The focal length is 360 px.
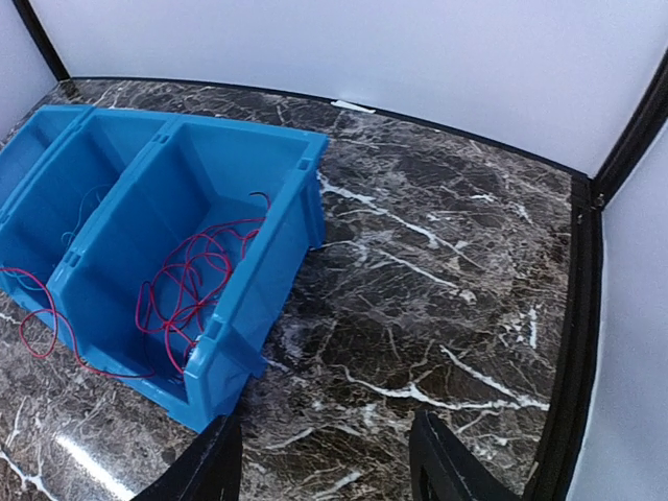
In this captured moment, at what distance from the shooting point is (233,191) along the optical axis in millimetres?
375

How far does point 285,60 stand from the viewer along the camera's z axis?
47.8 centimetres

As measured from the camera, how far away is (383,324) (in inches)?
12.11

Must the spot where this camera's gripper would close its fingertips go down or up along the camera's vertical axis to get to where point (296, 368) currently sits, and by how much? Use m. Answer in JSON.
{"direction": "down", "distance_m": 0.048}

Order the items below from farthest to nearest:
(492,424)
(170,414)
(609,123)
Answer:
(609,123)
(492,424)
(170,414)

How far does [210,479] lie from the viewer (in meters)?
0.070

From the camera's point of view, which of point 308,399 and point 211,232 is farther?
point 211,232

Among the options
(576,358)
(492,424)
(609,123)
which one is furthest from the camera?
(609,123)

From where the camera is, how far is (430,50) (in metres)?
0.377

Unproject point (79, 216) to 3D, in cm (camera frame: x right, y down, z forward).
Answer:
(-29.6, -4.2, 36.3)

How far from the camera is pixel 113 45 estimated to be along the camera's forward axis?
570 millimetres

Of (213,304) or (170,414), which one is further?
(213,304)

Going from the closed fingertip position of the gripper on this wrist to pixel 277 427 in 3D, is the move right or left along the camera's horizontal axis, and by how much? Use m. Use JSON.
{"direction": "left", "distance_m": 0.039}

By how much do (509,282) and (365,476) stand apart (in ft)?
0.723

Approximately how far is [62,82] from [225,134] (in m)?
0.763

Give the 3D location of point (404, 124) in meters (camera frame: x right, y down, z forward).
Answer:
(0.104, -0.165, 0.439)

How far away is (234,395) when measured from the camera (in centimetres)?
26.7

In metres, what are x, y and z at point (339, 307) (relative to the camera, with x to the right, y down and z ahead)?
(0.014, 0.050, 0.320)

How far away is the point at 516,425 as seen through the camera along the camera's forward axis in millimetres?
248

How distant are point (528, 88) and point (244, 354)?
0.421 m

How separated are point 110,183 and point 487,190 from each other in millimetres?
464

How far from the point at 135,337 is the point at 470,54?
1.582 feet

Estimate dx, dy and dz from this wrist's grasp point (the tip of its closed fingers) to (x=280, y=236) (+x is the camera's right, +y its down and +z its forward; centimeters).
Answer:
(-3.3, -6.3, 17.2)

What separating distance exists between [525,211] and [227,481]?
38.7cm

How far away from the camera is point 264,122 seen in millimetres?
463

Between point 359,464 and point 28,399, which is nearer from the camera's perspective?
point 359,464

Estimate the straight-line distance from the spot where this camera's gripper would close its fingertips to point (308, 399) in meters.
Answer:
0.199
